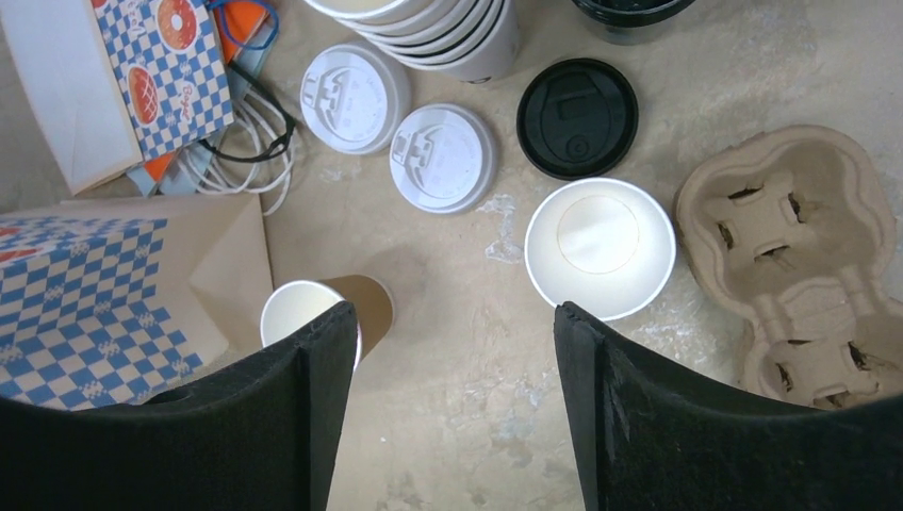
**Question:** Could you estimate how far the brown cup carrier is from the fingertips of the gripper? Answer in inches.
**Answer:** 10.8 inches

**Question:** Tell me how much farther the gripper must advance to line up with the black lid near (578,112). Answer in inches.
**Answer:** 8.4 inches

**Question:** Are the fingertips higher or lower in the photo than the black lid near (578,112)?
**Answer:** lower

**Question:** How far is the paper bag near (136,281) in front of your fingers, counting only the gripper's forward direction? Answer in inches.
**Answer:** 5.2 inches

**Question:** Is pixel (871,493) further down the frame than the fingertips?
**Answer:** yes

